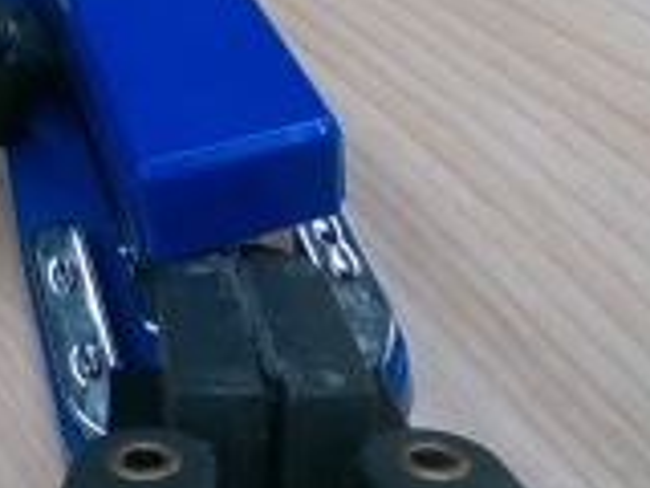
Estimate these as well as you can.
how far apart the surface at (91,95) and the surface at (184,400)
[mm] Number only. 66
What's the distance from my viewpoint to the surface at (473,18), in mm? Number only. 211
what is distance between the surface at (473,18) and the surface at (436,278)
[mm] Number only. 73
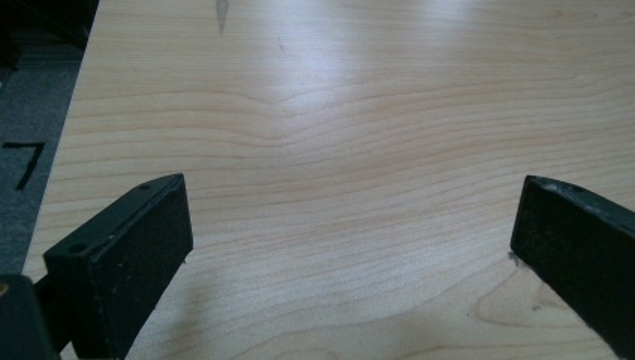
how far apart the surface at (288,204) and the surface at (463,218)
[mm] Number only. 76
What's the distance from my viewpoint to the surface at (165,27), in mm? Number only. 193
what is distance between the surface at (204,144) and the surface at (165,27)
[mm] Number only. 99
